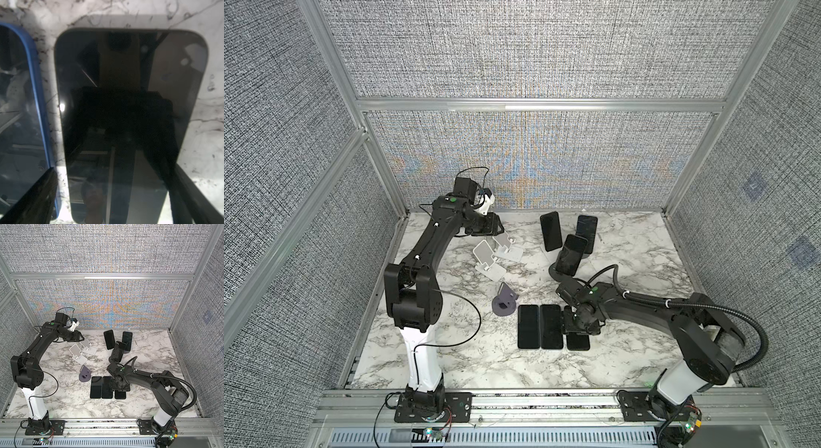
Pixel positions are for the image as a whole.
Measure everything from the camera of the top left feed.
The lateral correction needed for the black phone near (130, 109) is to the right.
